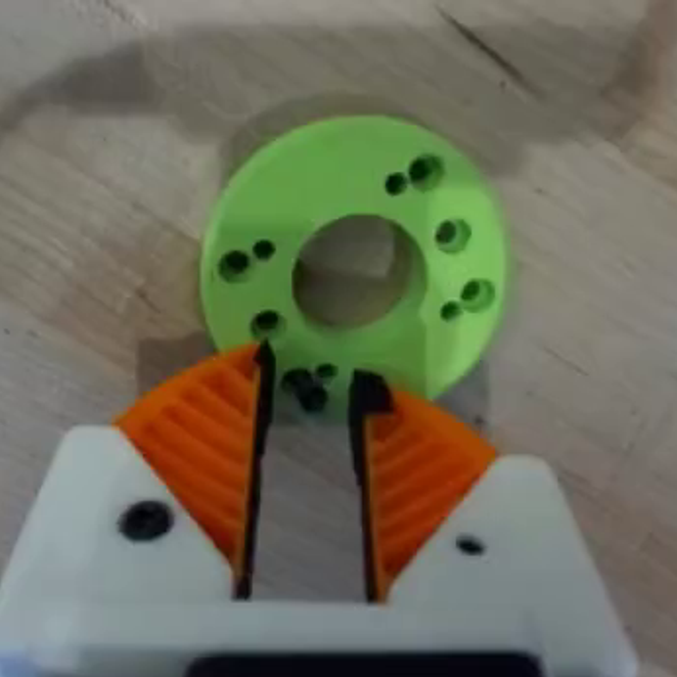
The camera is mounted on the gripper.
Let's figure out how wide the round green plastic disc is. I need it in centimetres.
8.4 cm

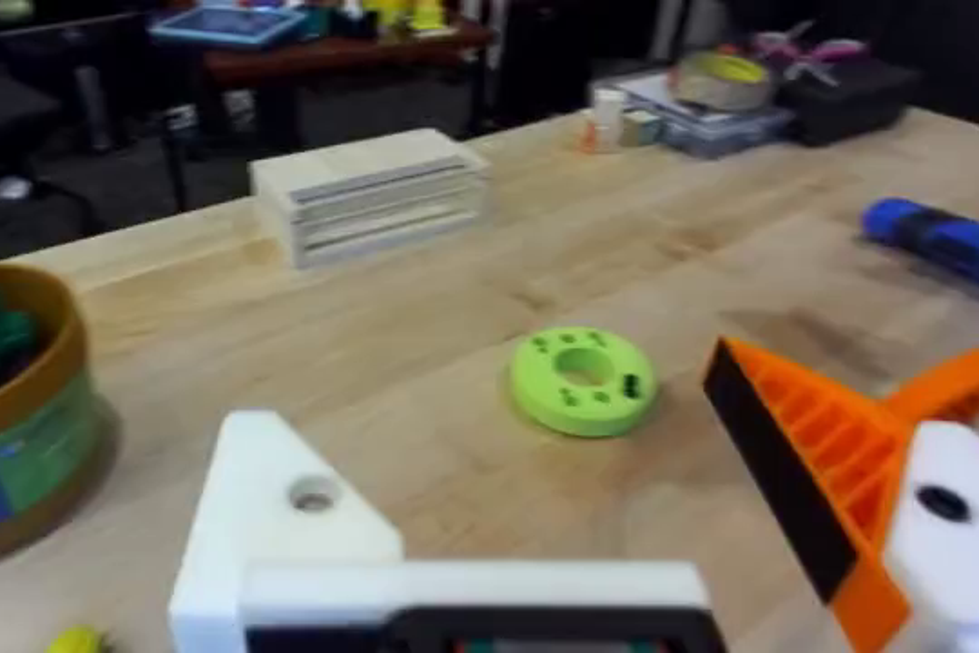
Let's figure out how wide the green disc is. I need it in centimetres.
8.6 cm

